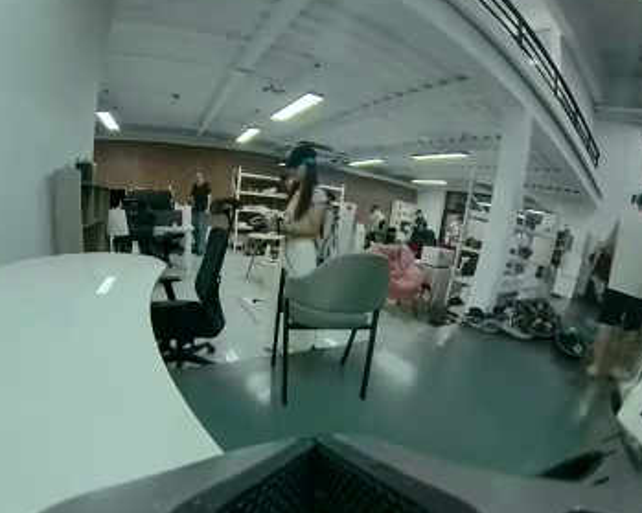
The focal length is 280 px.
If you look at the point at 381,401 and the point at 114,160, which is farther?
the point at 114,160

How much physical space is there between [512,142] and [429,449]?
3072 millimetres

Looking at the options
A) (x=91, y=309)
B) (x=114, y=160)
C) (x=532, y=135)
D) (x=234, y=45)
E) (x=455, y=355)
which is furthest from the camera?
(x=114, y=160)

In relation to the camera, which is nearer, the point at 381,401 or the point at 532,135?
the point at 381,401

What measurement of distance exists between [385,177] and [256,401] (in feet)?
16.186

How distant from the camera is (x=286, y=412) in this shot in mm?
1161

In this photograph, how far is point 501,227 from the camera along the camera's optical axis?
2.720 m

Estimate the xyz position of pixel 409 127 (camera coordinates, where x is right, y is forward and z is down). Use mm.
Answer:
(1520, 4645, -2265)

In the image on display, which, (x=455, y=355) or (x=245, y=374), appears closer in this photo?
(x=245, y=374)

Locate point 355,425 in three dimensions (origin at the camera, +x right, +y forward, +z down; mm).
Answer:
(168, 1133, 776)

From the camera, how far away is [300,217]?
6.200 ft

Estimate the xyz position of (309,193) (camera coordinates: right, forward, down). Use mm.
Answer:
(-72, 1867, -420)

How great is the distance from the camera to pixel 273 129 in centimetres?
543.2

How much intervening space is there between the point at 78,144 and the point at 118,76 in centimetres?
254.8

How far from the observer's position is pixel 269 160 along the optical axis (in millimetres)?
5798

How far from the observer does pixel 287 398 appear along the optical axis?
127.3 cm

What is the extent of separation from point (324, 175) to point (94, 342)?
5.008 m

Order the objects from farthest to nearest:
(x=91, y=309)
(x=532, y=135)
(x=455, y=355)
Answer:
(x=532, y=135) → (x=455, y=355) → (x=91, y=309)

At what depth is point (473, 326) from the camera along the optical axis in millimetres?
2642

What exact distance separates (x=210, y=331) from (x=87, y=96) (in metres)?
1.754

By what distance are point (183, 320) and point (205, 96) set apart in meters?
3.782

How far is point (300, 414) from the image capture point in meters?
1.167

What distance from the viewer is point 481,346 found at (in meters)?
2.255
